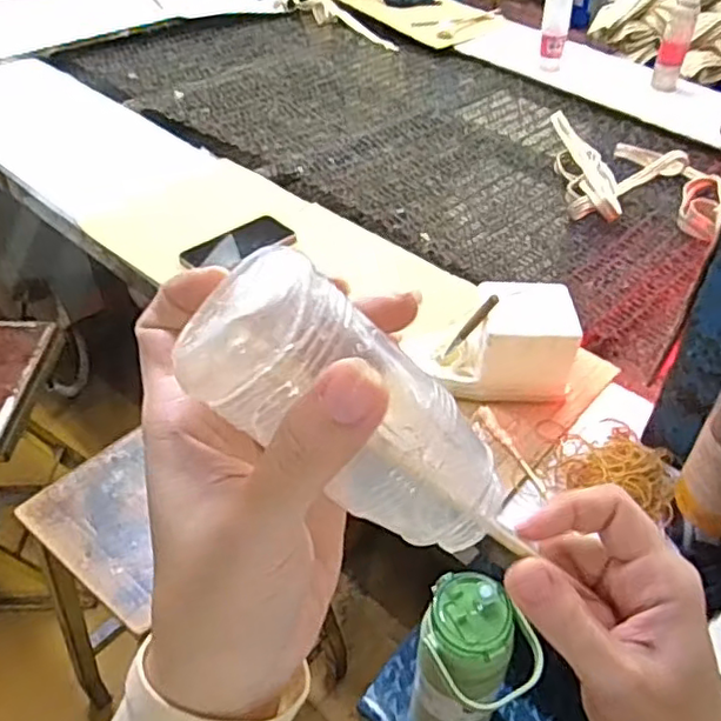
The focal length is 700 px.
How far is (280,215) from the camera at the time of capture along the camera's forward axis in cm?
113.2

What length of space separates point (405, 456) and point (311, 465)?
1.81 inches

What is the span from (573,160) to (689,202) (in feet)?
0.851

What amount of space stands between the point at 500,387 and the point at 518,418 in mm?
50

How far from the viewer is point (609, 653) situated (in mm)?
241

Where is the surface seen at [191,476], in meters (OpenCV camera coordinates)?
(-0.048, 0.033, 0.204)

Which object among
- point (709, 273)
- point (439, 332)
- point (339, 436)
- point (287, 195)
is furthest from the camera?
point (287, 195)

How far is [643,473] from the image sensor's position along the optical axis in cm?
74.1

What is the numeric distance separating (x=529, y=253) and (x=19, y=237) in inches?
45.55

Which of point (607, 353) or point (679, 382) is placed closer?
point (679, 382)

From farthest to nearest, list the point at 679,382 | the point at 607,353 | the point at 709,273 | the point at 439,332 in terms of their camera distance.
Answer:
the point at 607,353 > the point at 439,332 > the point at 679,382 > the point at 709,273

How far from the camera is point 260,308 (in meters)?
0.182

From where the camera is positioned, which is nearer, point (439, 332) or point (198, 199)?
point (439, 332)

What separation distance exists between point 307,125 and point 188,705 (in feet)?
4.492

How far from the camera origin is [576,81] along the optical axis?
1556mm

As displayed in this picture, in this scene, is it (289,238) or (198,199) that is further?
(198,199)

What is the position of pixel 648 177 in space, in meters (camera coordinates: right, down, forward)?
(0.545, -0.347, 1.289)

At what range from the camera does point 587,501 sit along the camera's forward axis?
0.877ft

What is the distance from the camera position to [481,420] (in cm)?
81.8

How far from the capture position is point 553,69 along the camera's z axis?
158.4 cm

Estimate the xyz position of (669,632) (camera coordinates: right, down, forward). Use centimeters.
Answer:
(11.3, 10.0, 24.6)

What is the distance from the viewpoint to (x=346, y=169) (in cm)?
129.3

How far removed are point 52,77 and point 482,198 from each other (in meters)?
0.899
